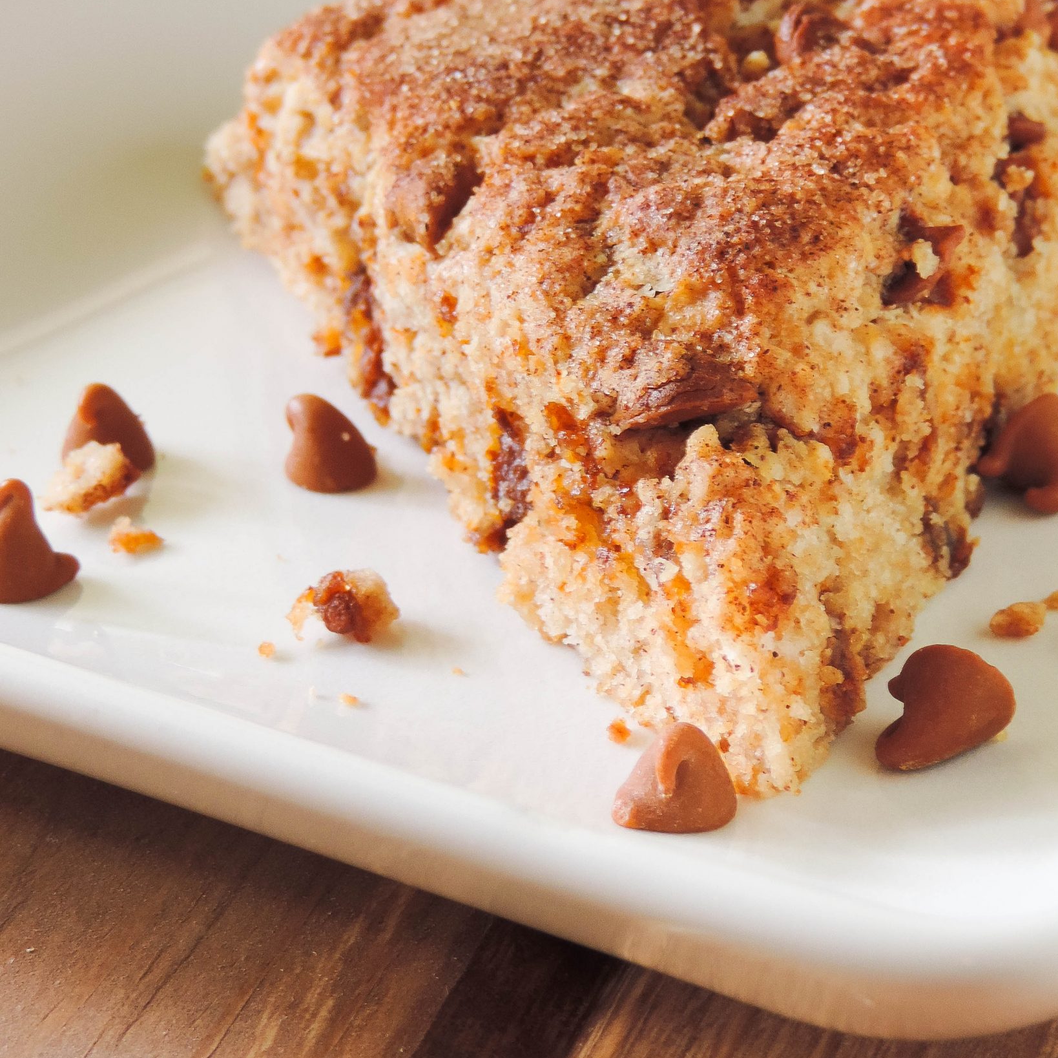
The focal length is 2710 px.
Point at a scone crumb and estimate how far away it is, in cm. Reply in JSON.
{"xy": [347, 605], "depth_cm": 21.5}
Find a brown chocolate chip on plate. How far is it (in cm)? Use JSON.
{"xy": [945, 708], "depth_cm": 19.8}
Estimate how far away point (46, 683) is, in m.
0.193
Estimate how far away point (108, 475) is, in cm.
23.2
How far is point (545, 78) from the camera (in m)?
0.233
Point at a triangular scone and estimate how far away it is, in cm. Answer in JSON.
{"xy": [705, 281], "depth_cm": 20.8}
